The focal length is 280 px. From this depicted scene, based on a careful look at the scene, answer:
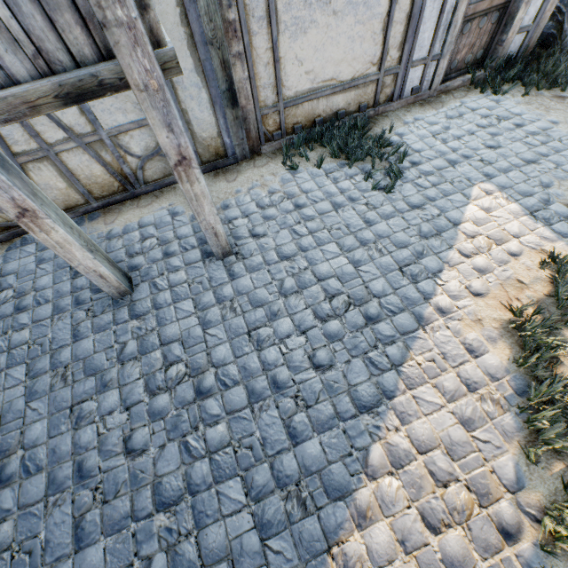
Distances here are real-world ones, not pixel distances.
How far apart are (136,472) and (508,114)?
24.2 ft

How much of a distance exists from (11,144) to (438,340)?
5.55 metres

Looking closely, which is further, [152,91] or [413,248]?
[413,248]

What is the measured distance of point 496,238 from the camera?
362cm

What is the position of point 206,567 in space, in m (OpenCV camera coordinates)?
(-0.62, 2.26, 2.26)

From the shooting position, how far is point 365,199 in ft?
13.7

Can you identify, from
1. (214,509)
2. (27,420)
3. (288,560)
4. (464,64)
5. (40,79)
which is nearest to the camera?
(40,79)

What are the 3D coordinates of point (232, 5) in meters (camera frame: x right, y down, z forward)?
(-0.60, -3.26, 3.33)

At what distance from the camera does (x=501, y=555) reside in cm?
215

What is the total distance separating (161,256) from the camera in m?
3.96

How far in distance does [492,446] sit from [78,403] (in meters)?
4.05

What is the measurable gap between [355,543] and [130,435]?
223 cm

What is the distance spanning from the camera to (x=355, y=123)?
4.86 meters

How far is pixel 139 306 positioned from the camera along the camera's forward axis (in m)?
3.57

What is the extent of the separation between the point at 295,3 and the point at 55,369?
5.26 meters

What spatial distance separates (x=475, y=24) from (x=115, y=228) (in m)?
6.70

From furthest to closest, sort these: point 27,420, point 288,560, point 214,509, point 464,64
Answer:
1. point 464,64
2. point 27,420
3. point 214,509
4. point 288,560

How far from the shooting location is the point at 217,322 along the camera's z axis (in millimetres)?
3359

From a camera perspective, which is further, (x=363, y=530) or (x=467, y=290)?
(x=467, y=290)

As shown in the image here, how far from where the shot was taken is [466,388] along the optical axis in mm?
2758

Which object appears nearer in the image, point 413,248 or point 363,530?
point 363,530

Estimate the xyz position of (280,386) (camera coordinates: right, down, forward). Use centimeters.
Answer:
(-4, 106, 292)

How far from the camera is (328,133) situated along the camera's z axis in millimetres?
4480
